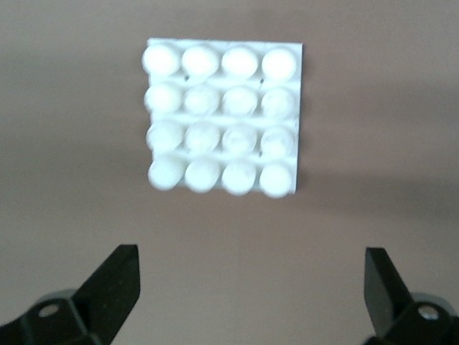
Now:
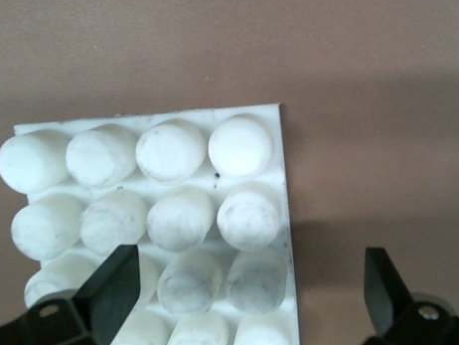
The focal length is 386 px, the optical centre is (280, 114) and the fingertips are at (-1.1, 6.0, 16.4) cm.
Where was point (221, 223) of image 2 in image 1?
[264, 104]
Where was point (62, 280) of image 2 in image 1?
[172, 128]
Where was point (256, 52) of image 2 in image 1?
[292, 12]
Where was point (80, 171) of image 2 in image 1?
[191, 66]
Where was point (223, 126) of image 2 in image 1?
[270, 52]
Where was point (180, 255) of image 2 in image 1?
[238, 120]
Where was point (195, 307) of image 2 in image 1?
[242, 151]
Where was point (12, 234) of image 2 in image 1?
[144, 99]
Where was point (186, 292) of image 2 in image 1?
[239, 140]
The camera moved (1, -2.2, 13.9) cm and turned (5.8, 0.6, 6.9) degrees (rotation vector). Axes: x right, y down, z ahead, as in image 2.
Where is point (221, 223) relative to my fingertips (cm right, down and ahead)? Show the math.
In image 1: (264, 104)
Lens distortion: small
With the camera's turn undone = (264, 104) rotated by (-5.8, -0.6, -6.9) degrees = (261, 145)
Parallax in y = 145 − 223 = -78 px
Pixels from centre = 145 − 114 = 31 px
Depth = (focal length × move down − pixels from centre × move ahead) ÷ parallax = (386 × (-2.2) − 31 × 13.9) ÷ (-78) = (-849.2 − 430.9) ÷ (-78) = -1280.1 ÷ (-78) = 16.4 cm
Right of the camera = (x − centre x) × depth ÷ focal length = (221 − 280) × 16.4 ÷ 386 = -2.5 cm
Down from the camera = (y − centre y) × depth ÷ focal length = (223 − 114) × 16.4 ÷ 386 = 4.6 cm
Offset = (right, down, depth) − fingertips = (-2.5, 4.6, 16.4) − (-1.1, 6.0, 16.4) = (-1.4, -1.4, 0.0) cm
Between the fingers? maybe
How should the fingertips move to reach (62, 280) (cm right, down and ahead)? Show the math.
In image 1: (172, 128)
Lens distortion: small
With the camera's turn undone = (172, 128) rotated by (-5.8, -0.6, -6.9) degrees = (171, 181)
Parallax in x = 171 − 62 = 109 px
Pixels from centre = 171 − 280 = -109 px
Depth = (focal length × move right − pixels from centre × move ahead) ÷ parallax = (386 × 1 − (-109) × 13.9) ÷ 109 = (386 − (-1515.1)) ÷ 109 = 1901.1 ÷ 109 = 17.4 cm
Right of the camera ≈ -10.0 cm
Down from the camera ≈ 7.6 cm
Offset = (right, down, depth) − fingertips = (-10.0, 7.6, 17.4) − (-1.1, 6.0, 16.4) = (-8.9, 1.6, 1.0) cm
Between the fingers? no
